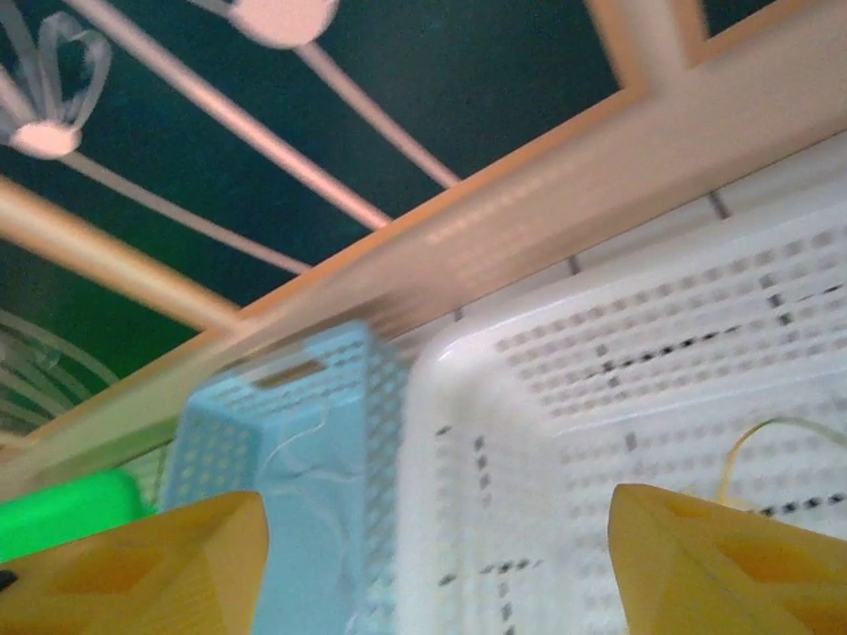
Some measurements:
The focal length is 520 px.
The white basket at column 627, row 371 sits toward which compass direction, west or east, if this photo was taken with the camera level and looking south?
west

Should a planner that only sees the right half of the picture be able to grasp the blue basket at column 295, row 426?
no

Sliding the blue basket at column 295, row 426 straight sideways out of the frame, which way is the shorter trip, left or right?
left

